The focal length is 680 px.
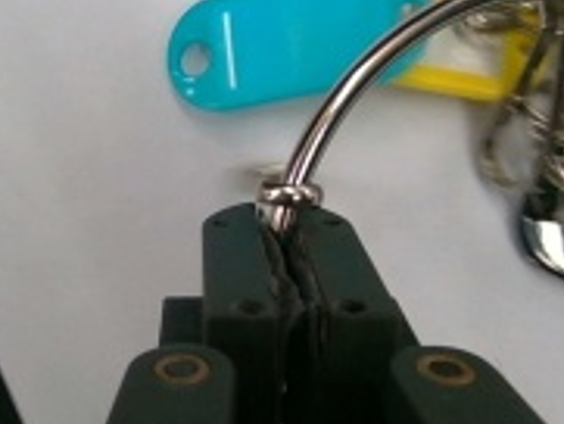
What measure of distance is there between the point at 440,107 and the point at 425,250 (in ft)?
0.09

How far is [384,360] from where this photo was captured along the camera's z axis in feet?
0.26

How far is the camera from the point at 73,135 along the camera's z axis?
13.8cm

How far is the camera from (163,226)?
0.14 m

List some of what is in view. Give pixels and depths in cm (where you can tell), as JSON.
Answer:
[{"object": "turquoise tag", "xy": [288, 32], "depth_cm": 12.4}, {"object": "yellow tag", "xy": [475, 82], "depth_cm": 12.4}, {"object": "large metal ring", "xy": [397, 51]}]

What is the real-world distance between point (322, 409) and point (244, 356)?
0.037 ft

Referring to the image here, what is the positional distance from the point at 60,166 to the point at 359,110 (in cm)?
6.2

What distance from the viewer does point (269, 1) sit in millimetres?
125

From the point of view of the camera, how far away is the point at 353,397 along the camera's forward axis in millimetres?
80

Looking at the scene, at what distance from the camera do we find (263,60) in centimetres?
12.5

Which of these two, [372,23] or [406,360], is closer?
[406,360]

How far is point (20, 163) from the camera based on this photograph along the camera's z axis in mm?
139

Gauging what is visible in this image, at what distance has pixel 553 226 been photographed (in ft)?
0.41

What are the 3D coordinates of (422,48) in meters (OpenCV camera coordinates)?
(0.025, -0.029, 0.125)

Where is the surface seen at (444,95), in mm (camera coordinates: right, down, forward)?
(30, -22, 130)

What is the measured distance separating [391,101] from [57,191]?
0.07m

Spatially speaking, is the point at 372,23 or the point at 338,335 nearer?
the point at 338,335
